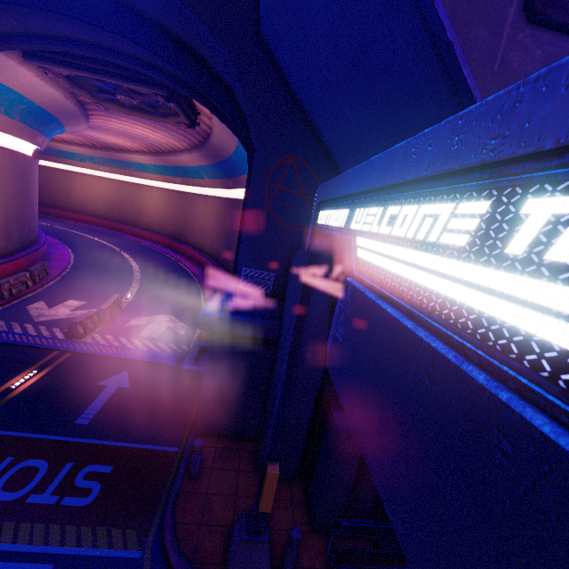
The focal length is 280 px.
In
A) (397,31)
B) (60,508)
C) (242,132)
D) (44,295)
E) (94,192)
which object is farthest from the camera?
(94,192)

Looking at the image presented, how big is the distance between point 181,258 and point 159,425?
88.7 ft

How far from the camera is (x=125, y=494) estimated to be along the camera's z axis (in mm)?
6664

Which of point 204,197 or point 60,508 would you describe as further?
point 204,197

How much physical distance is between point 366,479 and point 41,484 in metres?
7.45

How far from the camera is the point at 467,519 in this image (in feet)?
2.65

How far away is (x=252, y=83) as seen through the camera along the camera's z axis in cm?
685

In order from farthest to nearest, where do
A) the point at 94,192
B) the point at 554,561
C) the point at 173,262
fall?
the point at 94,192, the point at 173,262, the point at 554,561

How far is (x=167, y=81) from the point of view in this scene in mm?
10727

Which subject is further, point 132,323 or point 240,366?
point 132,323

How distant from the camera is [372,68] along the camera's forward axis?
3744 mm

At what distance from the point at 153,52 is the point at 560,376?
11.8 meters

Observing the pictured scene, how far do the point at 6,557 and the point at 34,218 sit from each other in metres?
23.8

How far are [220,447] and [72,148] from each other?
5016cm

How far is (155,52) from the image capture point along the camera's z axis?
28.6 feet

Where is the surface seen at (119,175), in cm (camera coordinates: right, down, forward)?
(-2504, -1653, 4319)

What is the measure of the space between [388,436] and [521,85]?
139 cm

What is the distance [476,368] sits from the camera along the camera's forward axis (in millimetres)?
895

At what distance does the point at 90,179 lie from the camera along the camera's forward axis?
146 ft

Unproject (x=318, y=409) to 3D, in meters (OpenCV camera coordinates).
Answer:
(0.93, 3.38, 7.70)

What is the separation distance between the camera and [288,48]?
18.5ft

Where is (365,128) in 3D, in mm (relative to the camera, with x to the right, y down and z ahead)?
(1381, -2648, 4828)

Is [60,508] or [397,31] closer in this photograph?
[397,31]
